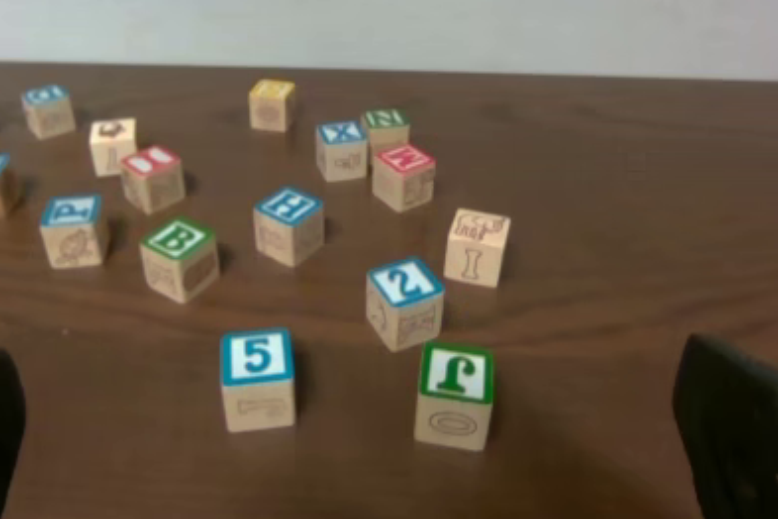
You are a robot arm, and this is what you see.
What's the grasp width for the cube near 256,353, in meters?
0.030 m.
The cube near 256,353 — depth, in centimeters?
27.7 cm.
